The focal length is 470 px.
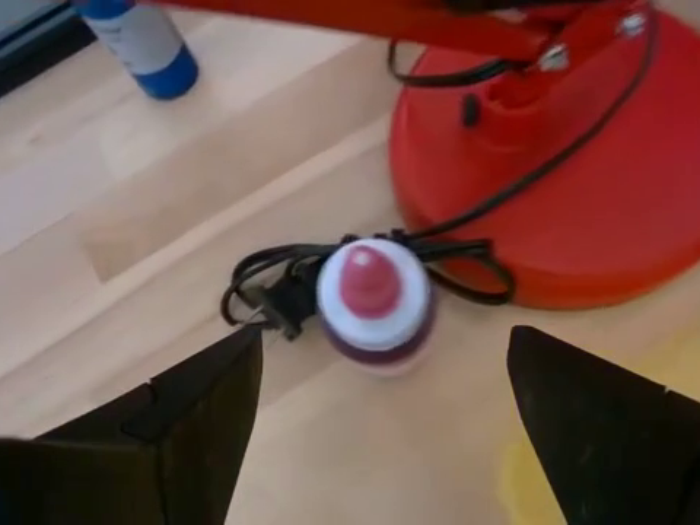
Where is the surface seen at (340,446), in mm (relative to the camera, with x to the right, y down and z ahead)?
(-4, 76, 194)

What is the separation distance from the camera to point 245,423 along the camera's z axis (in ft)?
0.311

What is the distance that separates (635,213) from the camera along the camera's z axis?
18.4 centimetres

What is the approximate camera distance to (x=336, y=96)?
0.810 ft

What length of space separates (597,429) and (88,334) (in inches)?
8.48

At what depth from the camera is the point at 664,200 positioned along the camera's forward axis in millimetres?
185

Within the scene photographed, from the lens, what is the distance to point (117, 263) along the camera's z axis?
0.745ft

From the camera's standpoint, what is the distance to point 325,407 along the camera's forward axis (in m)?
0.199

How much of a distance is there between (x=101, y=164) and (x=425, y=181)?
0.571 feet

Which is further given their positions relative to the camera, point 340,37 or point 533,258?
point 340,37

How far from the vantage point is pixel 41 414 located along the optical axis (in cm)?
20.6

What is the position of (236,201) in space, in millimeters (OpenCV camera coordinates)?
(-57, -30, 234)

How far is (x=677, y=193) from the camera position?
0.185 meters

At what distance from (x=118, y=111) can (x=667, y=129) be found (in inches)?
10.45

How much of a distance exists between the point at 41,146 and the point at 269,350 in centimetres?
17.8

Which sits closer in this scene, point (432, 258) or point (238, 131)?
point (432, 258)

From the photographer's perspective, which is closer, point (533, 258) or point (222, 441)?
point (222, 441)

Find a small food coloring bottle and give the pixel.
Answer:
[371,299]
